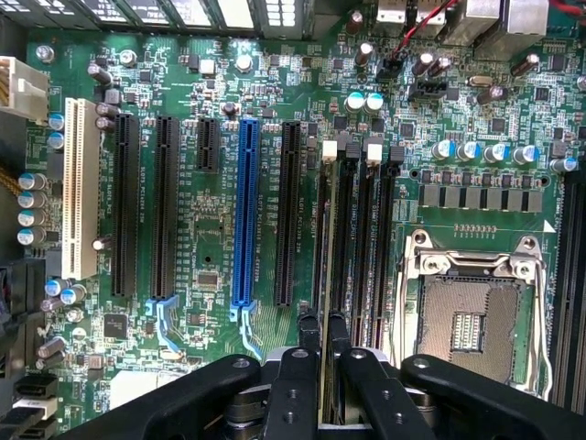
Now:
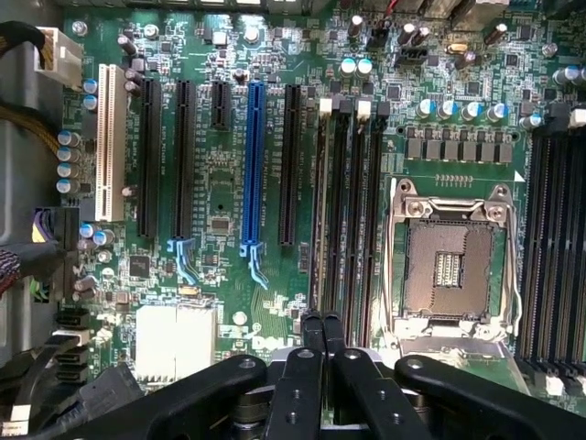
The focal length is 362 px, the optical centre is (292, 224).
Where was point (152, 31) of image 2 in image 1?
[129, 58]
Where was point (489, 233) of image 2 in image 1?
[514, 291]
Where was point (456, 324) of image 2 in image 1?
hidden
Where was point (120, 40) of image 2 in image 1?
[90, 70]
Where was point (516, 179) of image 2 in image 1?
[546, 229]
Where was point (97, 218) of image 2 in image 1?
[64, 276]
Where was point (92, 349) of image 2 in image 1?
[60, 420]
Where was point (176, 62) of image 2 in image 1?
[156, 94]
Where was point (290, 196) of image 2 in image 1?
[288, 248]
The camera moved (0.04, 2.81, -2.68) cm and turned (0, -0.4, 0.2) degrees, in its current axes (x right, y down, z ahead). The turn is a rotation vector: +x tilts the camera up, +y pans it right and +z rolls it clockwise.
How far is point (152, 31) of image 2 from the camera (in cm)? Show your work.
Match in image 1: (129, 58)
Lens distortion: small
Without the rotation = (129, 58) rotated by (0, 0.4, -0.2) degrees = (131, 59)
Parallax in y = 59 − 31 = 28 px
Pixels from centre = 59 − 224 = -165 px
Depth = (focal length × move down − pixels from centre × move ahead) / parallax = (362 × 2.81 − (-165) × (-2.68)) / 28 = (1017.22 − 442.2) / 28 = 575.02 / 28 = 20.5 cm
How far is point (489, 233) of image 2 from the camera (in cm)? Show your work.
Match in image 1: (514, 291)
Lens distortion: small
Without the rotation = (514, 291) rotated by (0, 0.4, -0.2) degrees = (518, 291)
Parallax in y = 291 − 233 = 58 px
Pixels from centre = 291 − 224 = 67 px
Depth = (focal length × move down − pixels from centre × move ahead) / parallax = (362 × 2.81 − 67 × (-2.68)) / 58 = (1017.22 − (-179.56)) / 58 = 1196.78 / 58 = 20.6 cm
